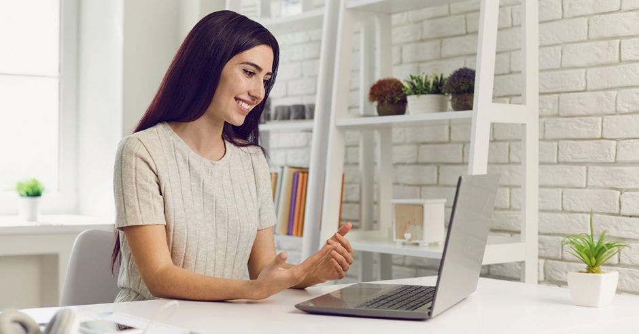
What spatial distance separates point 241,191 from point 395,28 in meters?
1.37

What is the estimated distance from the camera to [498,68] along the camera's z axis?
275 centimetres

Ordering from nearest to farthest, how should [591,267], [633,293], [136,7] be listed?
[591,267]
[633,293]
[136,7]

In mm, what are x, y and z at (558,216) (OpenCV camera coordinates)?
(765, 158, 2551)

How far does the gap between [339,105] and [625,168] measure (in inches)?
39.5

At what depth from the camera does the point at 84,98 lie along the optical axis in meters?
3.85

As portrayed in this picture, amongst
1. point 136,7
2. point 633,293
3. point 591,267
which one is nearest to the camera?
point 591,267

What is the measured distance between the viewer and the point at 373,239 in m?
2.88

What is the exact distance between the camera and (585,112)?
248 centimetres

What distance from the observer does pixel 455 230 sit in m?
1.44

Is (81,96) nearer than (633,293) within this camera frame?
No

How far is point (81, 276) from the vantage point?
2090 mm

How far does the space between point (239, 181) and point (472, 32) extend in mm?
1223

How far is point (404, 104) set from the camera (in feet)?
9.04

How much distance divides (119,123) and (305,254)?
1.21 metres

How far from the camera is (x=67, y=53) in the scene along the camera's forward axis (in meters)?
3.86

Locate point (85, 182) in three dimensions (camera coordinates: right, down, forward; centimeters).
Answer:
(-112, 7, 381)

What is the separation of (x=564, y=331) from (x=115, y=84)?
2.77 meters

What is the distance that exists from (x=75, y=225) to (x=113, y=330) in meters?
2.14

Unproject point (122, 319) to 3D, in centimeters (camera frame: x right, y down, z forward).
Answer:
(-35, 27, 140)

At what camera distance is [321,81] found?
118 inches

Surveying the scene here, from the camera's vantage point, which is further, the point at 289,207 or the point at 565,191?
the point at 289,207

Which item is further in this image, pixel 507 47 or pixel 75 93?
pixel 75 93
